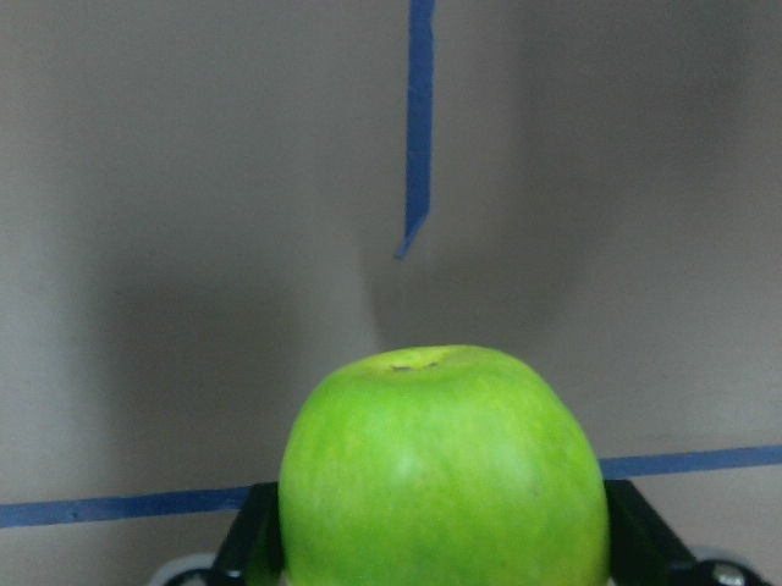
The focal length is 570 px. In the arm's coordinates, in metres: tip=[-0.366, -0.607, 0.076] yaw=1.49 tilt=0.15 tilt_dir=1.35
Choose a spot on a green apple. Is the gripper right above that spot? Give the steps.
Green apple: at (438, 466)
Spot straight below the gripper: (438, 498)
Offset right in the image ~ -0.002 m
Offset up in the image ~ 0.015 m
Image right, in the arm's axes = (cos(yaw), sin(yaw)) = (cos(1.49), sin(1.49)) = (0.081, 0.997)
Image up, in the arm's axes = (-sin(yaw), cos(yaw)) = (-0.997, 0.081)
Move = offset right * image right + offset up * image up = -0.002 * (0.081, 0.997) + 0.015 * (-0.997, 0.081) = (-0.015, -0.001) m
Target = tip + move = (-0.366, -0.607) + (-0.015, -0.001) = (-0.381, -0.608) m
Length of the move = sqrt((-0.015)**2 + (-0.001)**2) = 0.015 m
Lined up (within 0.02 m)? 0.015 < 0.02, so yes
